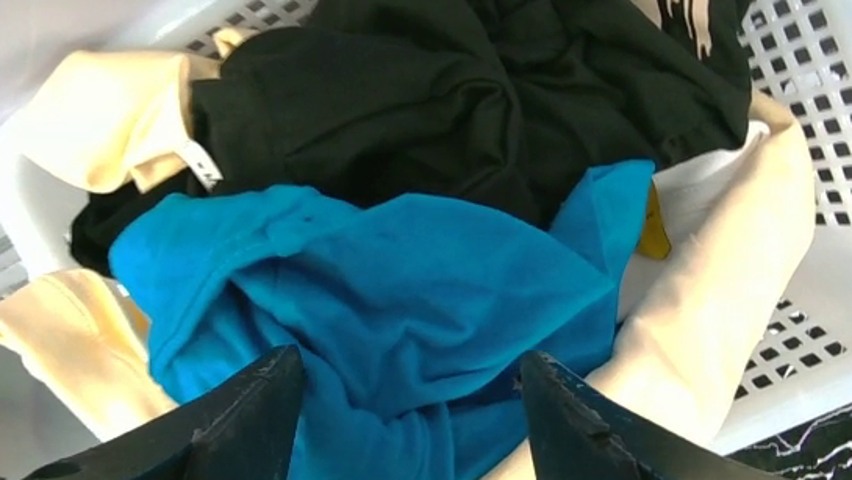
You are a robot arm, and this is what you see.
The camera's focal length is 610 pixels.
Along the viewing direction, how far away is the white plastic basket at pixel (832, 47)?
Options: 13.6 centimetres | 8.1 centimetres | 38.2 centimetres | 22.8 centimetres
22.8 centimetres
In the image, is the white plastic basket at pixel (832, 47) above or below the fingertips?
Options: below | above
above
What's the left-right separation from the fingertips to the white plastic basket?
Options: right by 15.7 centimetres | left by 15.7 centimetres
right by 15.7 centimetres
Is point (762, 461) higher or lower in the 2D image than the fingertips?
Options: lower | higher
lower
